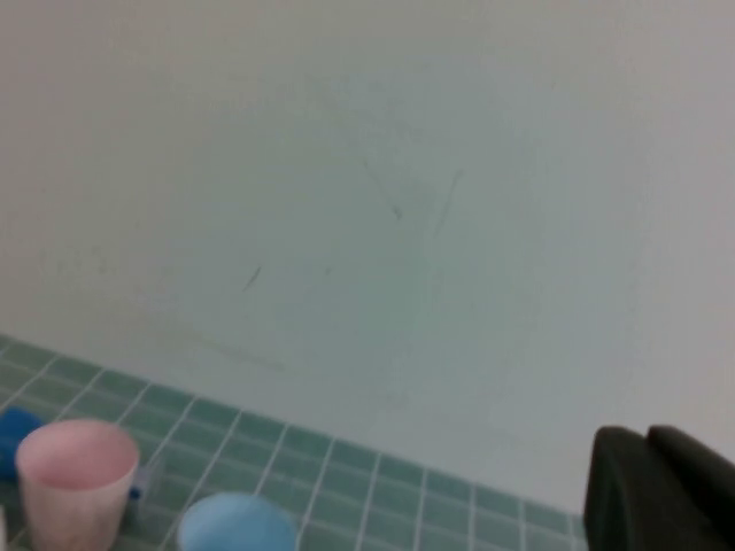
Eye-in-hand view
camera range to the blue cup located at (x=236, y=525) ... 497mm
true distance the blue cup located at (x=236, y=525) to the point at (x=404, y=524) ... 194mm
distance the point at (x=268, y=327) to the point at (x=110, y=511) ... 243mm
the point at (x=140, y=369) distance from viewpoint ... 734mm
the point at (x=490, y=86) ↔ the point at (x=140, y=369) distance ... 452mm
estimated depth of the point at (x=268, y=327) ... 688mm
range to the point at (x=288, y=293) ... 669mm
